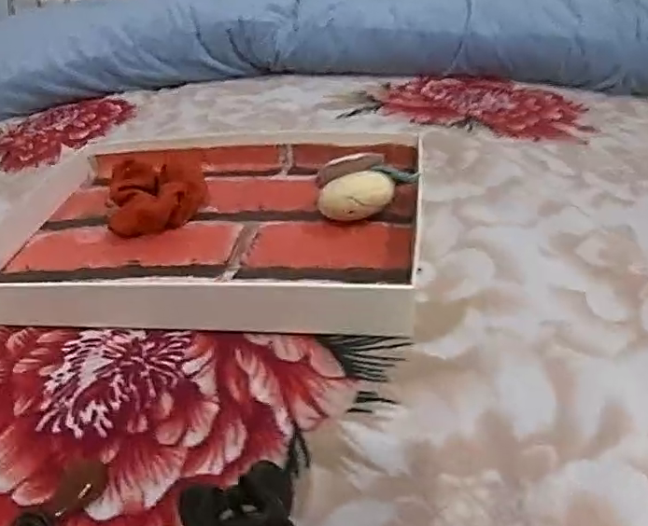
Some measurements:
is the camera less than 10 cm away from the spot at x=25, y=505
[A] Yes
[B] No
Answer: [B] No
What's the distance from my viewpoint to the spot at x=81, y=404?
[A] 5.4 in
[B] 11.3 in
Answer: [B] 11.3 in
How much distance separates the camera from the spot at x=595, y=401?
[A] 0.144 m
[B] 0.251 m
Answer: [B] 0.251 m
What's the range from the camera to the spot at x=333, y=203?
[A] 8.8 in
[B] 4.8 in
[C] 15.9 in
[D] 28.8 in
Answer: [C] 15.9 in
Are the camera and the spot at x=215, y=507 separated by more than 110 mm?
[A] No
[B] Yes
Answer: [B] Yes
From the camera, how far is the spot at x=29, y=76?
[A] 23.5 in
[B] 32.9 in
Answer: [B] 32.9 in
